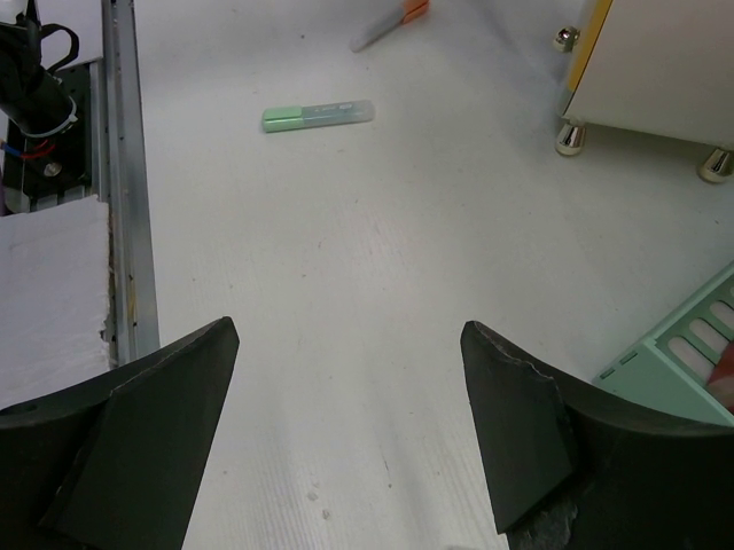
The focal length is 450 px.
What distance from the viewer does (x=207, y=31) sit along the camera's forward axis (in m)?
0.578

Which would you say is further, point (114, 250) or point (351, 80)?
point (351, 80)

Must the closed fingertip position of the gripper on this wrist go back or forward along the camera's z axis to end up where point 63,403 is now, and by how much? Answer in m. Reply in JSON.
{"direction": "back", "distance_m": 0.071}

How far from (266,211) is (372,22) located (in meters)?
0.296

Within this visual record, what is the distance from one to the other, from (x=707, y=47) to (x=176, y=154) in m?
0.467

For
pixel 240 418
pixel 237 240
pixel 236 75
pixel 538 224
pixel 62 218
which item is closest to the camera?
pixel 240 418

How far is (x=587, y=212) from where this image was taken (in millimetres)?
396

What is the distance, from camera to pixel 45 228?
0.453 m

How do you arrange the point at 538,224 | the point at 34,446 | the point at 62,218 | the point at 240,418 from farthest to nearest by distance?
1. the point at 62,218
2. the point at 538,224
3. the point at 240,418
4. the point at 34,446

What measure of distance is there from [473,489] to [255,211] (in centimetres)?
30.7

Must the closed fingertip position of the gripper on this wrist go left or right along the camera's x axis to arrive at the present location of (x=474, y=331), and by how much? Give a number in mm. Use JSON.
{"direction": "right", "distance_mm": 39}

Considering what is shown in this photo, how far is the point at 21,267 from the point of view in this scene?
43.3 cm

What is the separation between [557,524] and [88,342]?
0.414m

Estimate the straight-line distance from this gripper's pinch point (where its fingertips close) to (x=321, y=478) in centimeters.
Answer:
21.2

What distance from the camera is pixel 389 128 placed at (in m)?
0.466

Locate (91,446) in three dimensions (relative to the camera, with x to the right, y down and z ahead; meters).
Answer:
(-0.045, 0.027, 0.072)

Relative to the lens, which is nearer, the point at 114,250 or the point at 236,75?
the point at 114,250

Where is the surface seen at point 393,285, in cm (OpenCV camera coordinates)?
(2.3, 0.3, 38.3)

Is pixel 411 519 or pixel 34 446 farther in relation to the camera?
pixel 411 519

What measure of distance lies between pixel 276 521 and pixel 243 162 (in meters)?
0.338

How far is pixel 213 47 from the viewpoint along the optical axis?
56.1cm

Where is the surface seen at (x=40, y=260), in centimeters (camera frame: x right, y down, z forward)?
(-32.0, -2.1, 43.5)

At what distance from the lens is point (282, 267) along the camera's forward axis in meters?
0.403

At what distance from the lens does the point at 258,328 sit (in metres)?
0.378

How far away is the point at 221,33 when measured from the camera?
57.2 centimetres

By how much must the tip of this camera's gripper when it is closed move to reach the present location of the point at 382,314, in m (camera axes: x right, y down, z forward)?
(0.019, 0.011, 0.223)

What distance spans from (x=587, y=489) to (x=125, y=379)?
0.088 m
